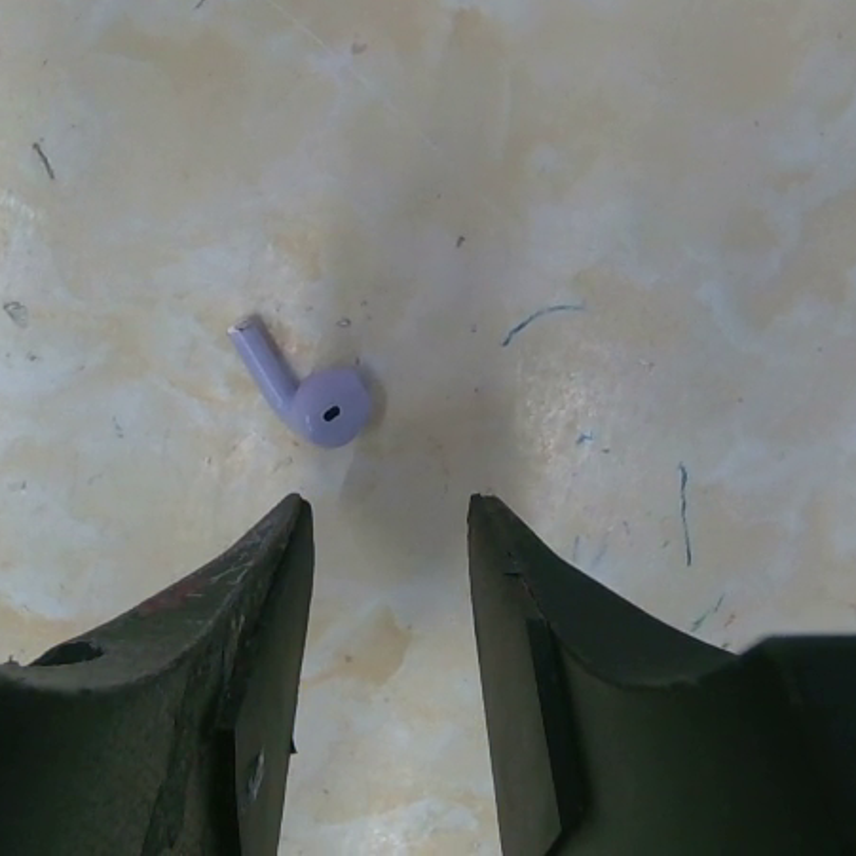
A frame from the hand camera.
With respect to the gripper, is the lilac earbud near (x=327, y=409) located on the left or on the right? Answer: left
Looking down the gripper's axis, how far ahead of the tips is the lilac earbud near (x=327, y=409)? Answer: 0.019 m
